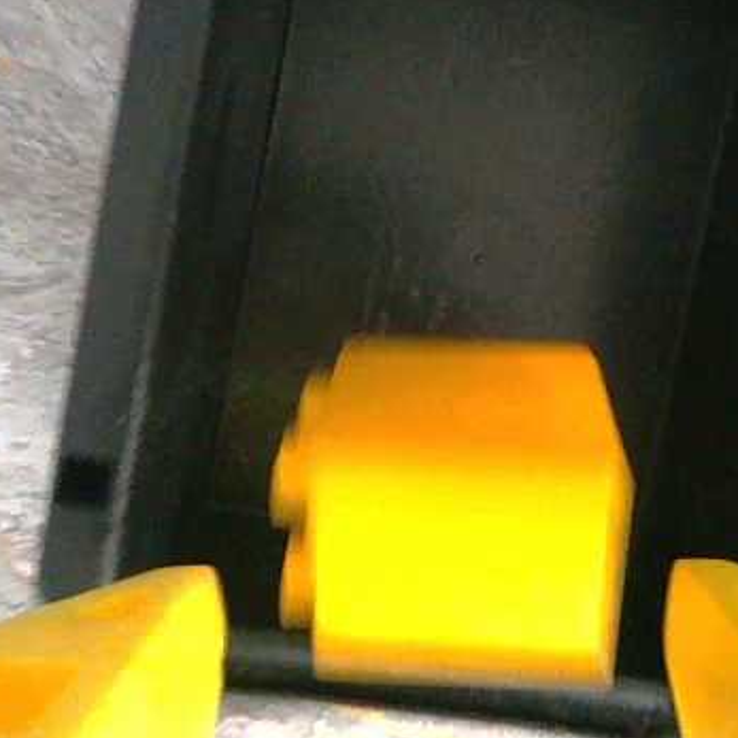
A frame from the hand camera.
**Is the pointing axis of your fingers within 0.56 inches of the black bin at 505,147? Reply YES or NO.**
NO

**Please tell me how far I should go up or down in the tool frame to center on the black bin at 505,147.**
2 centimeters up

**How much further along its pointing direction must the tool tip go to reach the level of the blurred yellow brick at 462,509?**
2 centimeters

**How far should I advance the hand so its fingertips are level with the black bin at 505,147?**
11 centimeters

